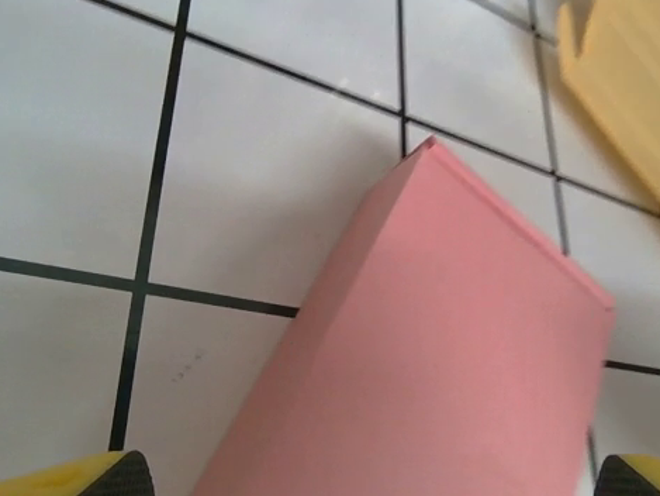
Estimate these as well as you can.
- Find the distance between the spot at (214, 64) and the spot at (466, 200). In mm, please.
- 107 mm
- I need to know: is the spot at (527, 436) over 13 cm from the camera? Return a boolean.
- true
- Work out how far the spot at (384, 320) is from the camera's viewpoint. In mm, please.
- 162 mm
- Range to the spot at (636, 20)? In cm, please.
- 40.9 cm
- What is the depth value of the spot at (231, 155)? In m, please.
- 0.205 m
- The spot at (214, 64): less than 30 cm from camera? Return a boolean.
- true
